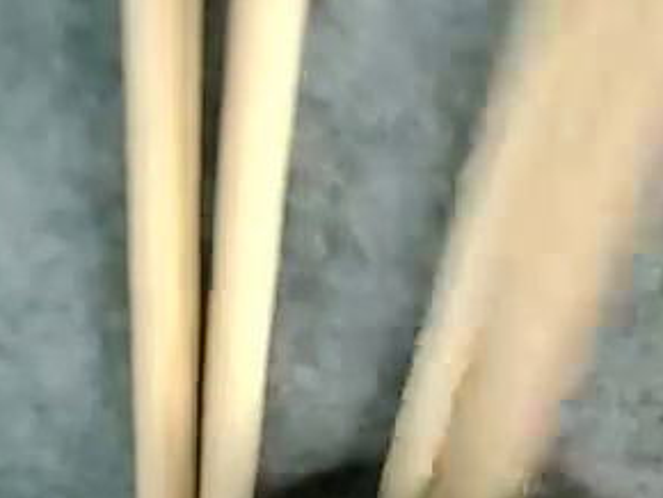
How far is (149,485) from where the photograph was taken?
0.422ft

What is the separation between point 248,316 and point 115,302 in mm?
15

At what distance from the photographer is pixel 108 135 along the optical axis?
0.110m

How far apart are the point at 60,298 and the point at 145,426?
0.061ft

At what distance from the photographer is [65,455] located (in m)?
0.130

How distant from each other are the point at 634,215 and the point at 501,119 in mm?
22

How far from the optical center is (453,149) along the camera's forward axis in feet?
0.381

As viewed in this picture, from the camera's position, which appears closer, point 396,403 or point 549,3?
point 549,3

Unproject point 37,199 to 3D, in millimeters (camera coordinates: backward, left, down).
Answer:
(-112, 31, -5)

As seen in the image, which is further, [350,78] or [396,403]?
[396,403]

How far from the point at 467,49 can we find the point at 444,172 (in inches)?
0.57

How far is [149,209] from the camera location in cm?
11.0

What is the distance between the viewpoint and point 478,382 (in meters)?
0.127

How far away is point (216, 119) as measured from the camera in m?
0.110

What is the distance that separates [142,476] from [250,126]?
1.92 inches

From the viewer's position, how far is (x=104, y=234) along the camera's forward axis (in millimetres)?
115

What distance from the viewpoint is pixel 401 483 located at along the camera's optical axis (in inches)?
5.19

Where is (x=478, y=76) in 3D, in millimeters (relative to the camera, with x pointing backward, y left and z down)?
(-112, -16, -19)

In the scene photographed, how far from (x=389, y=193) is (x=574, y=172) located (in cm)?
2.2

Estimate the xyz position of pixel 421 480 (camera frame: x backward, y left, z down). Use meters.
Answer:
(-0.131, -0.012, 0.030)
